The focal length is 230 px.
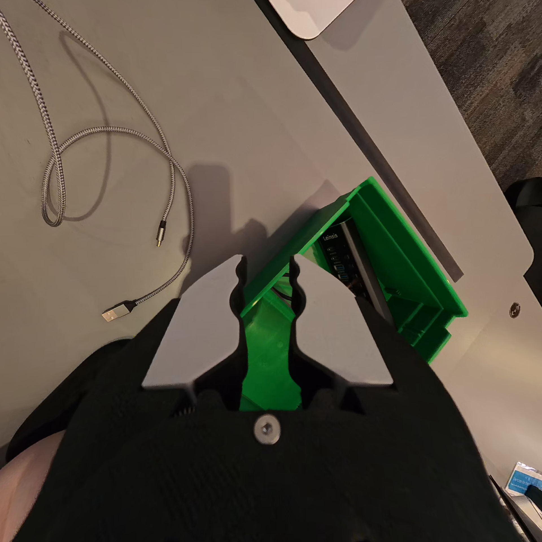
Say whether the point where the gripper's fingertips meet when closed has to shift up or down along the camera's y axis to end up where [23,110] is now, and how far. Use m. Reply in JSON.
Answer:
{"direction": "up", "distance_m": 0.149}

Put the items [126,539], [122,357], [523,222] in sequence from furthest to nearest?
[523,222], [122,357], [126,539]

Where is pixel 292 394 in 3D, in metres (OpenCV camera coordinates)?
(0.032, 0.183, 0.337)

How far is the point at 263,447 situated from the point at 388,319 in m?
0.292

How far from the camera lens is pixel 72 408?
0.244 metres

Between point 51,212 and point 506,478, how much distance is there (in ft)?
3.438

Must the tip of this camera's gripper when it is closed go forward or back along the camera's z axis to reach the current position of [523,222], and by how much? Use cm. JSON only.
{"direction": "forward", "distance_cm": 67.1}

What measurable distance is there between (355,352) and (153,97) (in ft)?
1.044

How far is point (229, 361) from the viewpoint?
0.070 meters

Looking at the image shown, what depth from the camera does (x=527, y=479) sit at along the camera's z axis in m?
0.592

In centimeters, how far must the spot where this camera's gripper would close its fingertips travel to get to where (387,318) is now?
22.4

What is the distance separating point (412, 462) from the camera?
0.149 ft

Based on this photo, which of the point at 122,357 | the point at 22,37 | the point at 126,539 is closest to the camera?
the point at 126,539

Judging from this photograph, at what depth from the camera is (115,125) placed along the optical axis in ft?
0.794

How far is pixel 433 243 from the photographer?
38.0cm

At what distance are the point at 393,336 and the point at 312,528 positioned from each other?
0.057m

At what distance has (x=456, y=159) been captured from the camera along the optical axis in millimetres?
371

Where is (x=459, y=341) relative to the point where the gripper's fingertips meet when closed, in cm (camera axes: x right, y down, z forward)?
(35.4, 13.7, 27.9)

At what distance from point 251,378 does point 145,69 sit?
1.267ft

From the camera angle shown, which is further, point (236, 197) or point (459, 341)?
point (459, 341)

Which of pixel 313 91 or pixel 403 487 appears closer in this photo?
pixel 403 487

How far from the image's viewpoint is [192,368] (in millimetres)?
67

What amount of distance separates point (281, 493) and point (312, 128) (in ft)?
1.148

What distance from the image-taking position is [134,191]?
0.254 metres

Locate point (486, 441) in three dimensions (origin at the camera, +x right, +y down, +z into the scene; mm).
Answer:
(500, 396, 528)

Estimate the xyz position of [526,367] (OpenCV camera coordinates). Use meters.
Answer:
(0.602, 0.227, 0.536)

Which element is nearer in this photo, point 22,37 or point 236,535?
point 236,535
